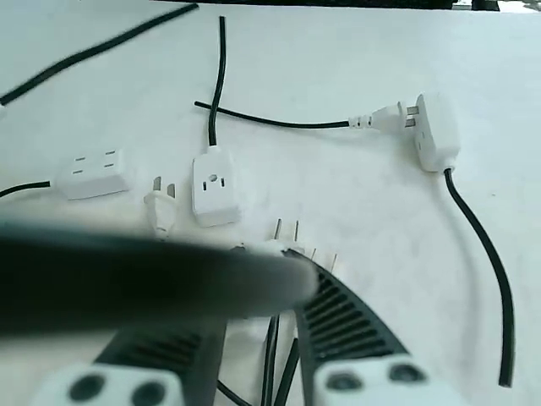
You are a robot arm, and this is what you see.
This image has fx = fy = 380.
From this vantage point, how far off is point [303, 78], in centimeters? Format: JSON
Answer: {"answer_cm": 32.5}
More than 74 cm between the camera and point [65, 52]? Format: JSON
Answer: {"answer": false}
the depth at point [347, 134], in centimeters? Format: JSON
Answer: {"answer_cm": 28.4}
Along the viewing direction, how far away is point [225, 243], in centimeters? Format: JSON
Answer: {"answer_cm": 24.0}
Checking: how far is point [464, 27] from my camera right now, in centimeters? Format: JSON
Answer: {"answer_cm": 34.8}
What's the depth of point [429, 218] in this frame, in centimeters? Format: JSON
Answer: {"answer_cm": 24.0}
If I'm looking through this camera, how far away is point [272, 155], in centimeters? Format: JSON
Answer: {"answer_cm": 27.8}
